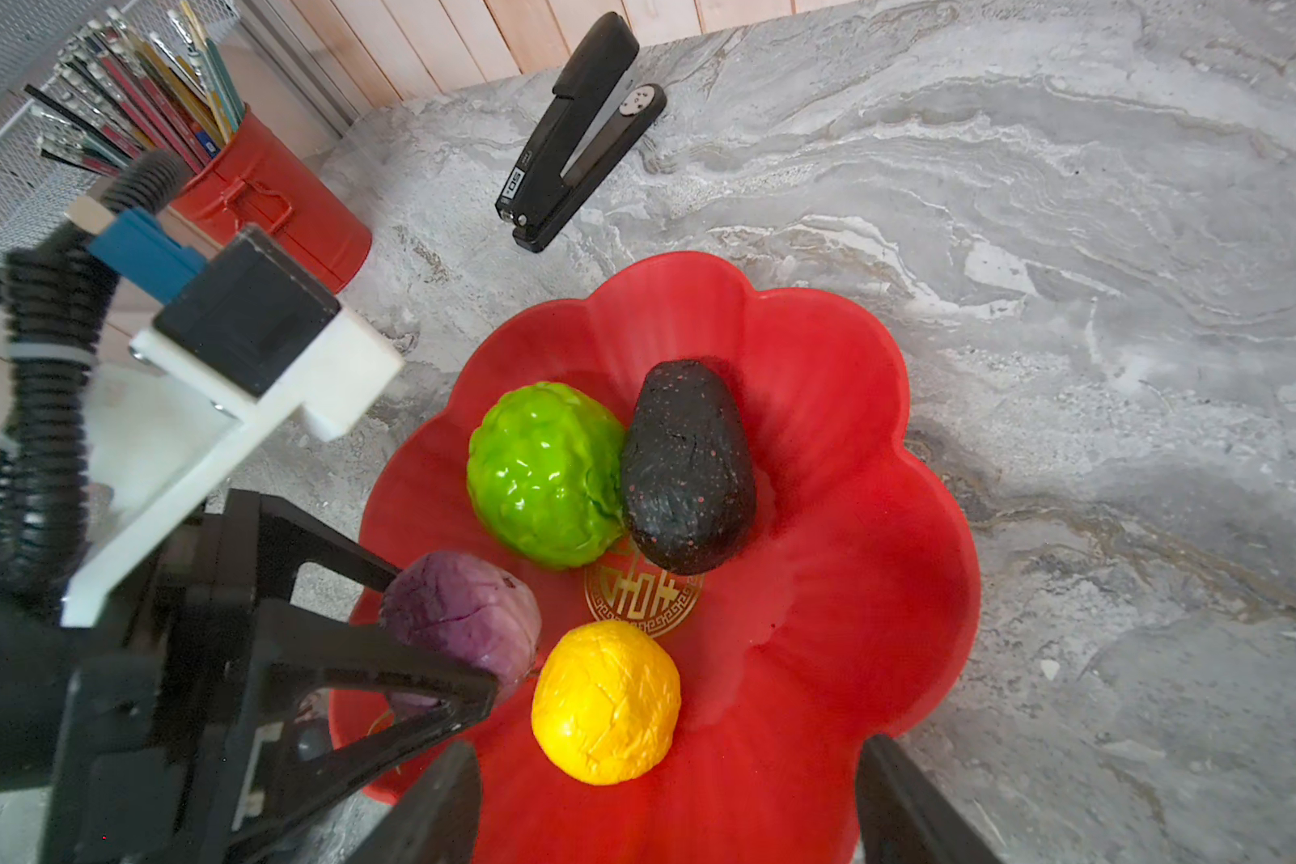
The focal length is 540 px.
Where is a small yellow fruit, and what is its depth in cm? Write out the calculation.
Location: (609, 685)
Edge pixels: (537, 686), (676, 718)
Span in pixels = √((676 − 537)² + (718 − 686)²) = 143 px
Physical span ≈ 5.0 cm
Depth = focal length × physical span / span in pixels = 540 × 5.0 / 143 = 18.9 cm
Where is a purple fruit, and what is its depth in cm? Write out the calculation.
Location: (458, 607)
Edge pixels: (399, 574), (535, 654)
Span in pixels = √((535 − 399)² + (654 − 574)²) = 158 px
Physical span ≈ 5.6 cm
Depth = focal length × physical span / span in pixels = 540 × 5.6 / 158 = 19.1 cm
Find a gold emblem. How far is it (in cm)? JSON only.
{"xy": [641, 595], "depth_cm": 24.3}
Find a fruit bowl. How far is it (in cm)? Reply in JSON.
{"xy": [819, 638], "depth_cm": 20.0}
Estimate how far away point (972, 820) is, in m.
0.17
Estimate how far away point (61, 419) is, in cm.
11.6
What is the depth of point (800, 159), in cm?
32.5
